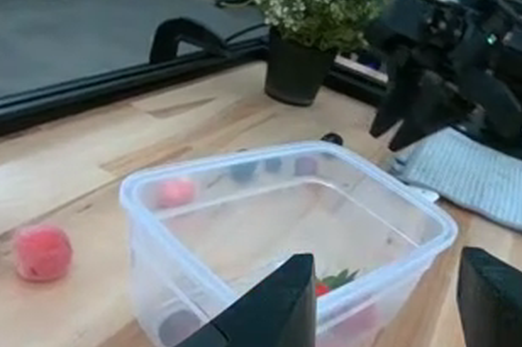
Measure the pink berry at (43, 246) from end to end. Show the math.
Actual span ≈ 3.1 cm
Edge pixels: (43, 225), (43, 281)
Apparent span = 281 − 225 = 56 px
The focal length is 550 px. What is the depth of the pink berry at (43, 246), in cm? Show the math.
Depth = focal length × actual span / apparent span = 550 × 3.1 / 56 = 30.4 cm
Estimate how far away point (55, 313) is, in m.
0.288
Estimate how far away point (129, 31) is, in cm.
334.5
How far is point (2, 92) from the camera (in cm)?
221.7
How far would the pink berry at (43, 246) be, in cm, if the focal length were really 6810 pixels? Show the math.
Depth = focal length × actual span / apparent span = 6810 × 3.1 / 56 = 377.0 cm
